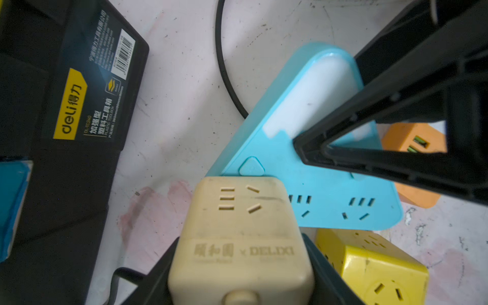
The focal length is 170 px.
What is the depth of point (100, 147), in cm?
17.8
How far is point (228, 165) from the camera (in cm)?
10.9
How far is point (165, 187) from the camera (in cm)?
21.0
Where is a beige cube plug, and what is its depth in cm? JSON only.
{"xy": [241, 261], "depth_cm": 6.5}
